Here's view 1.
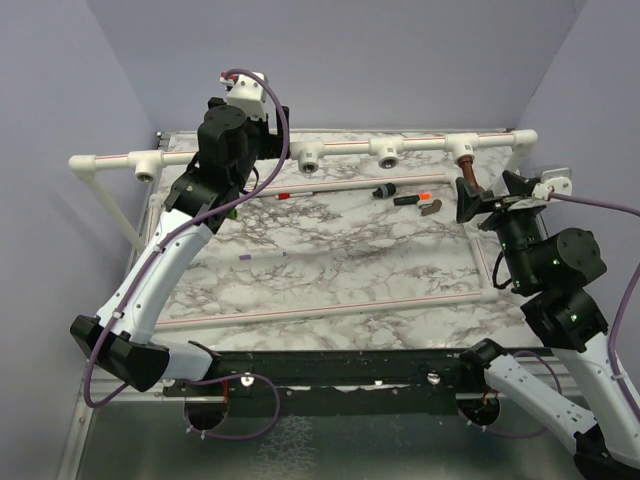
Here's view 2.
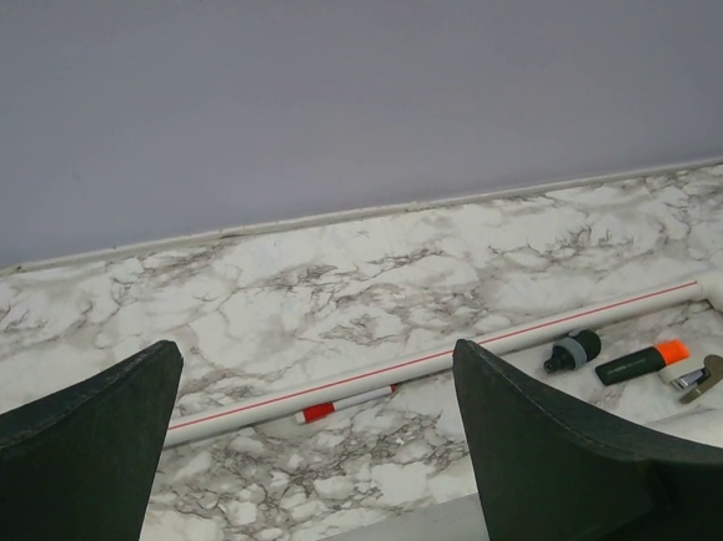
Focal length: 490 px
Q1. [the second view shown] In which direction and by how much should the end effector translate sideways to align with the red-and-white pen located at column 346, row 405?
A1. 1.5 cm to the right.

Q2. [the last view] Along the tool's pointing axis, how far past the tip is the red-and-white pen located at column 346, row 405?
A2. 16.5 cm.

